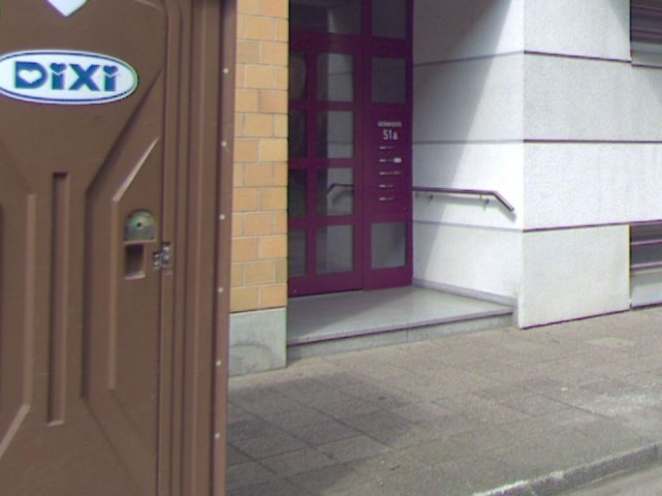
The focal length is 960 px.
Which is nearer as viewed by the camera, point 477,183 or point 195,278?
point 195,278

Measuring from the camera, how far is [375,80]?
9.40 metres

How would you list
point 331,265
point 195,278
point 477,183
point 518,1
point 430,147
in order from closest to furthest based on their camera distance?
point 195,278 → point 518,1 → point 477,183 → point 430,147 → point 331,265

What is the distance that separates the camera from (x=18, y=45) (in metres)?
3.24

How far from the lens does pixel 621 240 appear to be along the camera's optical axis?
7995 millimetres

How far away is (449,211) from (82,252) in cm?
530

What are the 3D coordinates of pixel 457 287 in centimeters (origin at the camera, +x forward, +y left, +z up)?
(831, -108, -34)

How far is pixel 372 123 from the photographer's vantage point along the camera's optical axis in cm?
855

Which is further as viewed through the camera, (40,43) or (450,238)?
(450,238)

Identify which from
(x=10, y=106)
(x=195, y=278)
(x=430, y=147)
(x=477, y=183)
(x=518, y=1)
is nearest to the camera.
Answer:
(x=10, y=106)

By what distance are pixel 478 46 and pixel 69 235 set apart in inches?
203

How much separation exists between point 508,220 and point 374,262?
6.95 feet

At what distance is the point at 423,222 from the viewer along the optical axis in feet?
28.7

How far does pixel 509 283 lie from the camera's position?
766 centimetres

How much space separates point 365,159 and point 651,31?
2.82m

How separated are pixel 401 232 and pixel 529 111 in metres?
2.09

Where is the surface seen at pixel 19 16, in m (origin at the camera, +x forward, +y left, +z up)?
(3.22, 0.94, 0.70)

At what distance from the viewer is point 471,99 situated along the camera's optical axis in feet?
26.2

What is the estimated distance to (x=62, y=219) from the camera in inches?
133

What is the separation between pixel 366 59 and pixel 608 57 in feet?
6.93

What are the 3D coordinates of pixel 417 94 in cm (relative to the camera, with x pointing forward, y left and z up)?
(870, -77, 133)

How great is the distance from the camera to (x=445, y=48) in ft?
27.2

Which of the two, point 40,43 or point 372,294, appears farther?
point 372,294
